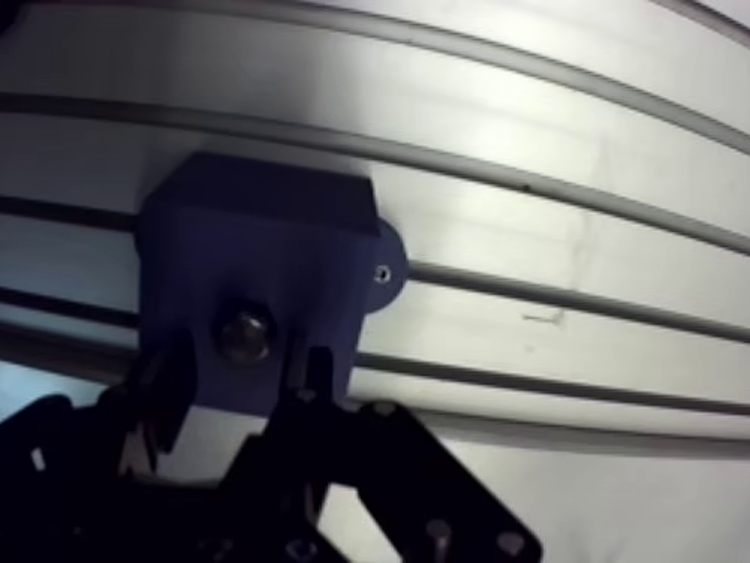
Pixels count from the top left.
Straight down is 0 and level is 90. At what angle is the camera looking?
25°
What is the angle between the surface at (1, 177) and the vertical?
90°
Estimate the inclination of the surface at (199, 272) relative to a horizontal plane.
5°
